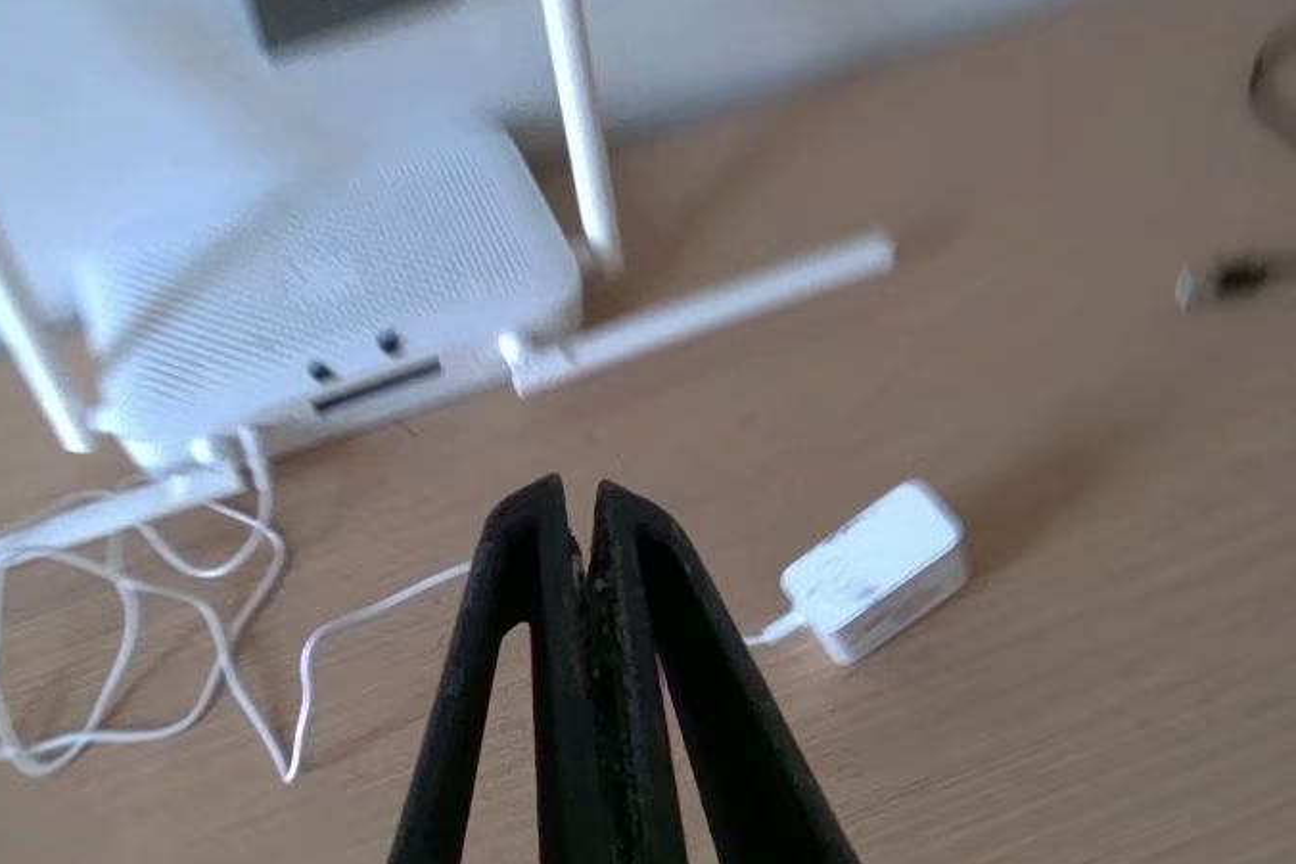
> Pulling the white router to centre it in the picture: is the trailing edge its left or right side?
Left
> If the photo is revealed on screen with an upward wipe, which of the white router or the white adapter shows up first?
The white adapter
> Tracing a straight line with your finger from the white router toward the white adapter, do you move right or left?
Right
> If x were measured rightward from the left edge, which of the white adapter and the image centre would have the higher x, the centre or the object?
The object
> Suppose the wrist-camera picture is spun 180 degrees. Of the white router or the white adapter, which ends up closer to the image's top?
The white adapter
